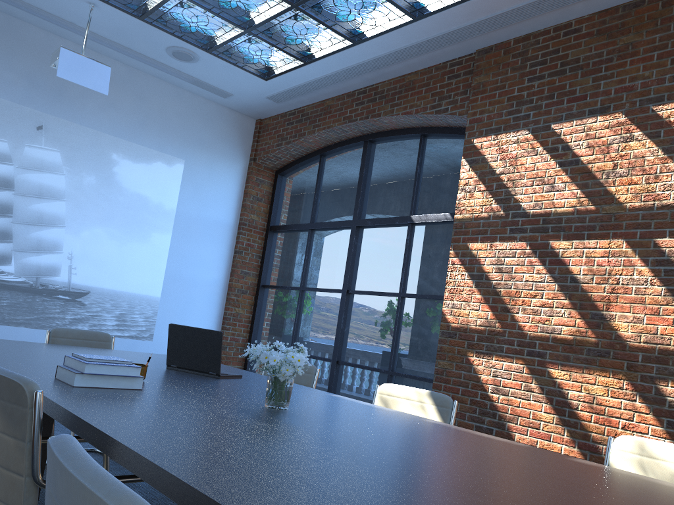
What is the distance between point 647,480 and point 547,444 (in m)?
2.27

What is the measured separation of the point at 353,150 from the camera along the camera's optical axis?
7300mm

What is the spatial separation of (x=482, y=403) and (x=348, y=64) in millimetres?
3718

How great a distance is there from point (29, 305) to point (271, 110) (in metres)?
3.83

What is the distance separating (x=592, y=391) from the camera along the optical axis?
414 centimetres

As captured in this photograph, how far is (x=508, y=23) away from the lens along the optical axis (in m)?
4.95

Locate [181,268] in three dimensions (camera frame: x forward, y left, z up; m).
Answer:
(7.55, 2.01, 0.09)

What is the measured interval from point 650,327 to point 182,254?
5.52m

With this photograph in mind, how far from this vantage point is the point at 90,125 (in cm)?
675

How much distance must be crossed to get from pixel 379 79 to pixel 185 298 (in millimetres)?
3664

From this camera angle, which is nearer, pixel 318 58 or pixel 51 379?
pixel 51 379

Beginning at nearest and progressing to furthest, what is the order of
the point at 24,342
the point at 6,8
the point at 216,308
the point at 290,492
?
the point at 290,492
the point at 24,342
the point at 6,8
the point at 216,308

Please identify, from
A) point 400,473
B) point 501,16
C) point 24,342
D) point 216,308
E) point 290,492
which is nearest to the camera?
point 290,492

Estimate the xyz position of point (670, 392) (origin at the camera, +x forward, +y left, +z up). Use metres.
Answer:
(3.77, -2.15, -0.76)

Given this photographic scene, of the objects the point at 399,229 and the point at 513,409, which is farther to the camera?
the point at 399,229

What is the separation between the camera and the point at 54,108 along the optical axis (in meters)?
6.49

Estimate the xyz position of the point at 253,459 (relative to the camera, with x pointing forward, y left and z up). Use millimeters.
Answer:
(1557, 224, -491)

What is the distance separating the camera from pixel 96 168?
6811 millimetres

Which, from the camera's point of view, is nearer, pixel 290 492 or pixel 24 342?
pixel 290 492

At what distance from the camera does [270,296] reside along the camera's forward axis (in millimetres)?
8075

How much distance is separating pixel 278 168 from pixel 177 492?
289 inches

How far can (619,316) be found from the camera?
4.09 meters

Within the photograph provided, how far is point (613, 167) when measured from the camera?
431cm
